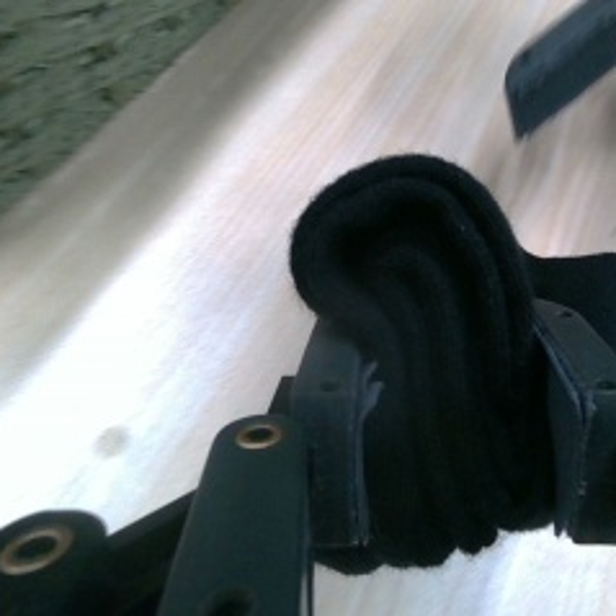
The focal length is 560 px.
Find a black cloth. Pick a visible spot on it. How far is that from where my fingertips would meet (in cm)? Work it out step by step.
Where the fingertips would meet: at (440, 346), depth ≈ 11.4 cm
Black cloth: at (416, 271), depth ≈ 8.6 cm
Forward = object depth − fingertip depth = 8.6 − 11.4 = -2.8 cm
Right of the fingertips ≈ -0.6 cm
Down from the fingertips ≈ -1.3 cm
Total distance = √(forward² + right² + down²) = √((-2.8)² + (-0.6)² + (-1.3)²) = 3.1 cm
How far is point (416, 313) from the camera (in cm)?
8.7
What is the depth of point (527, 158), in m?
0.212
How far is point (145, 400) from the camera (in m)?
0.125
